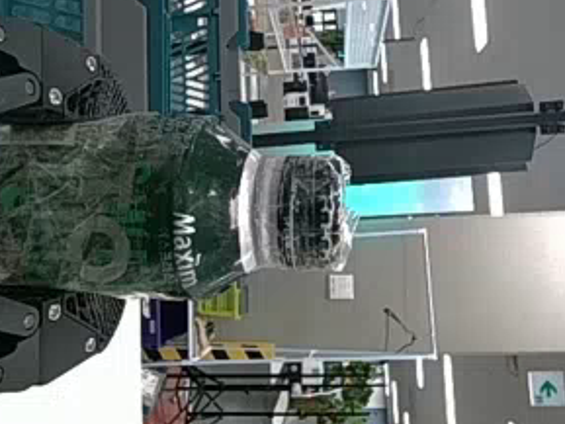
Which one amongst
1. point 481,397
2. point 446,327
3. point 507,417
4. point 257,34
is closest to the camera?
point 257,34

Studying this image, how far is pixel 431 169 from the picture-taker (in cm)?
157.1

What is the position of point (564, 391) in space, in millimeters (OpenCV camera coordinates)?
(1765, 1128, 2669)

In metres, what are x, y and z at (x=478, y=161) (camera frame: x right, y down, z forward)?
(0.714, -0.186, 1.542)

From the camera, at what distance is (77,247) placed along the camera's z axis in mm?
126

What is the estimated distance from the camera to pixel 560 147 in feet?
9.181

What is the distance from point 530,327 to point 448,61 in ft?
12.670

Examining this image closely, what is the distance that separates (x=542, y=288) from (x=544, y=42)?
196.7 cm

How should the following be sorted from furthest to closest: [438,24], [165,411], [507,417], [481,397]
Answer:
[438,24]
[481,397]
[507,417]
[165,411]

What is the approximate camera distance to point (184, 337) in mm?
2255

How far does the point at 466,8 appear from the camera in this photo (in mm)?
4510

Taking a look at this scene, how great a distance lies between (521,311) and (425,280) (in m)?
0.469

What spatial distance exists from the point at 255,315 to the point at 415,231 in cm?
92.9

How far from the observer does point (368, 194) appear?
2.254m

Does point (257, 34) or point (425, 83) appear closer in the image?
point (257, 34)

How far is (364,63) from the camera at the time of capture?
94.60 inches

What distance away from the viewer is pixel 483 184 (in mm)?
3724

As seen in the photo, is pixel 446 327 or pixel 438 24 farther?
pixel 438 24

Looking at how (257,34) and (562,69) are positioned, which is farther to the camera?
(562,69)

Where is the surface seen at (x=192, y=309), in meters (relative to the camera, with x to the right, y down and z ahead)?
(-0.410, 0.444, 1.943)

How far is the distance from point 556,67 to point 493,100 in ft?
6.107

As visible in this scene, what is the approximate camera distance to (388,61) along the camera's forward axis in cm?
687.3

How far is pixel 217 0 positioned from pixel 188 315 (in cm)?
157.8
